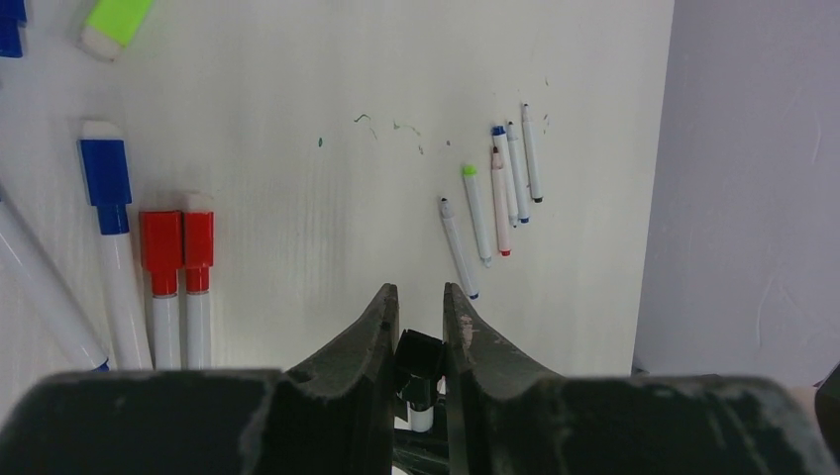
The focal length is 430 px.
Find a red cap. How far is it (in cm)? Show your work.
Location: (161, 247)
Edge pixels: (160, 212), (164, 295)
Apparent size = √((164 − 160)² + (295 − 212)²) = 83 px
Real size ≈ 3.5 cm
Depth = focal length × real size ÷ apparent size = 430 × 3.5 ÷ 83 = 18.1 cm
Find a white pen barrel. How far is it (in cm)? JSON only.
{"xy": [27, 266], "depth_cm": 14.8}
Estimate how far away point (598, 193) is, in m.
0.473
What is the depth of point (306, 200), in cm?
22.3
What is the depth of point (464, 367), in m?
0.077
